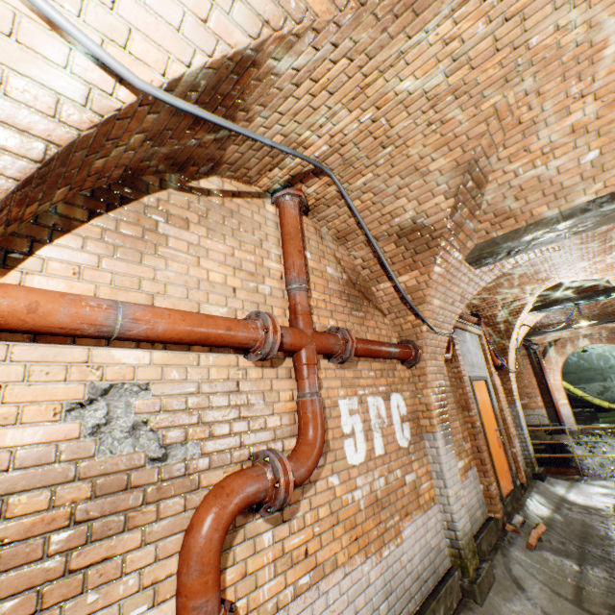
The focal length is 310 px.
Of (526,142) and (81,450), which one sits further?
(526,142)

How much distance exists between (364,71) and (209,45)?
1.10 m

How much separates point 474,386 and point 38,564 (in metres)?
6.63

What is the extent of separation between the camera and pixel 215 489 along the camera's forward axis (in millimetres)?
1797

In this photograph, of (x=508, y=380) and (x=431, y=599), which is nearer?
(x=431, y=599)

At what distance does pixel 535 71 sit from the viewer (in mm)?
2199

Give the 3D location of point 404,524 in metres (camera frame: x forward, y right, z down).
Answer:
(3.23, 1.02, 2.28)

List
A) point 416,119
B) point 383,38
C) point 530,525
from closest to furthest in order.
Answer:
point 383,38
point 416,119
point 530,525

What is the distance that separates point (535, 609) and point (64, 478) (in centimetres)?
499

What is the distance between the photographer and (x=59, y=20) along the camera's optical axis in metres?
1.09

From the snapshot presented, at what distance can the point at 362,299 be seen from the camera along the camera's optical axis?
3969 millimetres

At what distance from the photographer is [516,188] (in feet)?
10.5

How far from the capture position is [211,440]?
6.49 ft

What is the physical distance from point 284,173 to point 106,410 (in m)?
2.36

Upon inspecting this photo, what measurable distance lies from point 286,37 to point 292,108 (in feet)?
1.91

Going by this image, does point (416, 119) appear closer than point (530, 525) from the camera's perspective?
Yes

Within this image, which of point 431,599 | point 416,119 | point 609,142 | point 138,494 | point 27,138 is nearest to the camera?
point 27,138

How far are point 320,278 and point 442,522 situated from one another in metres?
3.38

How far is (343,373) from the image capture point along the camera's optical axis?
126 inches

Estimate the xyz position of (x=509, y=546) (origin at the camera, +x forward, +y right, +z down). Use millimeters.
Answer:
(4512, 2968, 3504)

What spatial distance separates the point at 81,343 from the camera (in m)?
1.62

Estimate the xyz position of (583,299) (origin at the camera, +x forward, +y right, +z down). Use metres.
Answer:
(6.97, 6.26, -0.19)

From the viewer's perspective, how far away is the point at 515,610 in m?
3.42
